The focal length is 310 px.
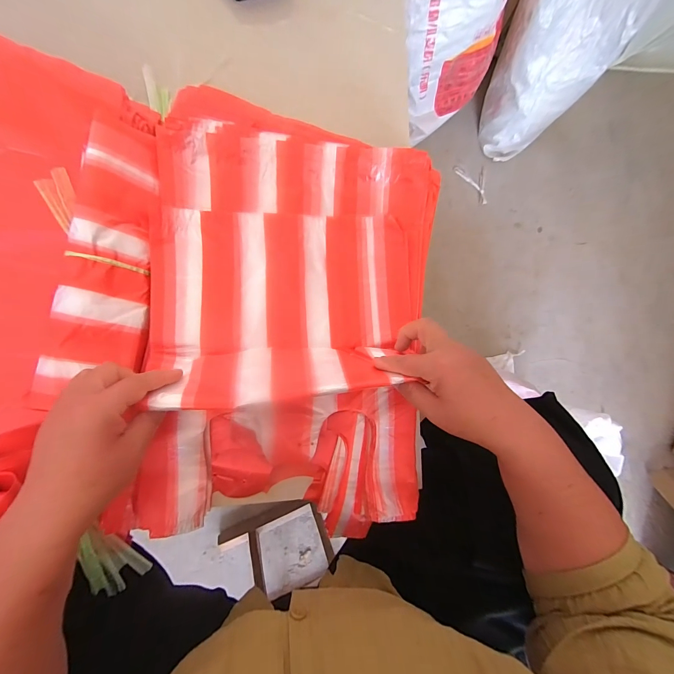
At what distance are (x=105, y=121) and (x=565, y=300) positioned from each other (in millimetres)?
1154

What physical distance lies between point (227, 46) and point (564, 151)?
1.053 metres

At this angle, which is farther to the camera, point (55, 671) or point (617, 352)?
point (617, 352)

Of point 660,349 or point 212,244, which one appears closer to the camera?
point 212,244

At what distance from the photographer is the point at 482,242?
3.157 ft

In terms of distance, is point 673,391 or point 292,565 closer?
point 292,565

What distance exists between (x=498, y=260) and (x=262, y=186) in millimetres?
839

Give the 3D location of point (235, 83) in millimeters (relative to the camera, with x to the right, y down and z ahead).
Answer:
(-138, -343, 415)

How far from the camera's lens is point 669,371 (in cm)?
99.7

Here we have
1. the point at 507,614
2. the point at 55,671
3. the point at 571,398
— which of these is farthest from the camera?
the point at 571,398

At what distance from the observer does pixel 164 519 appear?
325mm

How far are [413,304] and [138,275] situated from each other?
1.068ft

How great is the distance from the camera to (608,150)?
3.348ft

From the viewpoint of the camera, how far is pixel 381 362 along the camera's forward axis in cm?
33.3

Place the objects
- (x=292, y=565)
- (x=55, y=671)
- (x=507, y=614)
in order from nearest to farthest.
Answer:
1. (x=55, y=671)
2. (x=507, y=614)
3. (x=292, y=565)

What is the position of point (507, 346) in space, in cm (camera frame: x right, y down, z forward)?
(53.0, 3.1, 95.2)

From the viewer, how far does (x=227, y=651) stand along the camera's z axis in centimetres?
26.5

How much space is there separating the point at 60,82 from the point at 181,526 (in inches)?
18.91

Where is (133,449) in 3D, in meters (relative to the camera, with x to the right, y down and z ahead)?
(-0.177, 0.098, 0.267)

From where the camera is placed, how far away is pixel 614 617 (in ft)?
0.813

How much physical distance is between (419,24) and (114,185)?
0.729 metres

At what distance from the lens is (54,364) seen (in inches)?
12.08

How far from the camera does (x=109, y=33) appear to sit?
38.7cm
